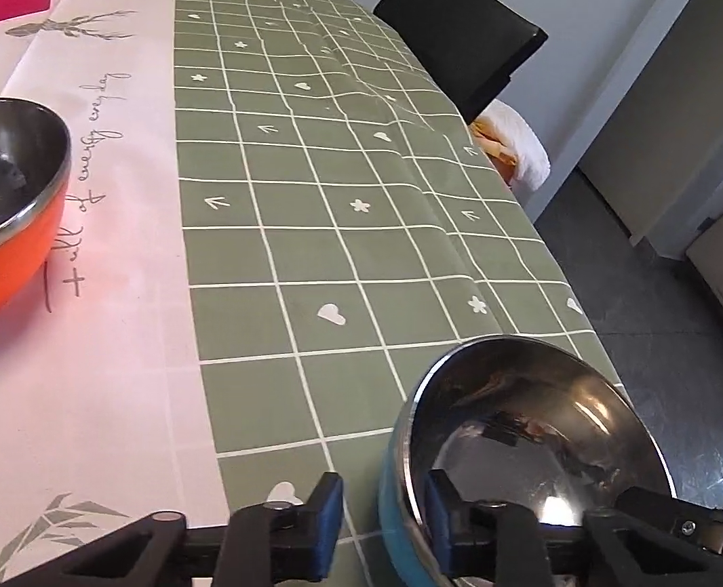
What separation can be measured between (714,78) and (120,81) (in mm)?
2469

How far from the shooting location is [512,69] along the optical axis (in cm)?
50.7

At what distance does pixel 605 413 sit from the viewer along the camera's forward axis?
206 mm

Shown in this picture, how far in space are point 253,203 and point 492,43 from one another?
1.267 ft

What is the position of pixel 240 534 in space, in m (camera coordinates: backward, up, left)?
(-0.084, -0.044, 0.023)

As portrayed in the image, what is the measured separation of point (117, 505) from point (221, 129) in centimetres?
28.8

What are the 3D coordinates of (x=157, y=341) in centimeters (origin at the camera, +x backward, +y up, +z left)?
(-22.8, -2.1, 9.8)

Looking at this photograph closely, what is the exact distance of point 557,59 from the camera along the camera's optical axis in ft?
3.804

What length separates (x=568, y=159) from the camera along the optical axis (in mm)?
1426

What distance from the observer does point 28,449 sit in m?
0.170

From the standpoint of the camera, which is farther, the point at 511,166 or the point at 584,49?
the point at 584,49

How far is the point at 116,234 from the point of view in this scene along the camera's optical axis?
0.869 ft

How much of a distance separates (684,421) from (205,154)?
1.822 metres

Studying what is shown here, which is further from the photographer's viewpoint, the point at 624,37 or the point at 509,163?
the point at 624,37

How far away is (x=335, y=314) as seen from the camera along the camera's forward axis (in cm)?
27.7

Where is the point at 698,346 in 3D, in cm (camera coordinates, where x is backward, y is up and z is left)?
(-190.2, -18.8, -150.9)

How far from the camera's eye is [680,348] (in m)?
1.817

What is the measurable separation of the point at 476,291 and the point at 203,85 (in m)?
0.297

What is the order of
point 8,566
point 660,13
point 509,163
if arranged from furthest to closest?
point 660,13 > point 509,163 > point 8,566

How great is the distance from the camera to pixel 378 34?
2.183 feet

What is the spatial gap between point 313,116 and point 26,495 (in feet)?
1.190

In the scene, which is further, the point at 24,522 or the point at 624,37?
the point at 624,37

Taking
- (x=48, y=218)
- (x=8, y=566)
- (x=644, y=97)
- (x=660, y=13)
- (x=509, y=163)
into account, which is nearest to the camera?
(x=8, y=566)
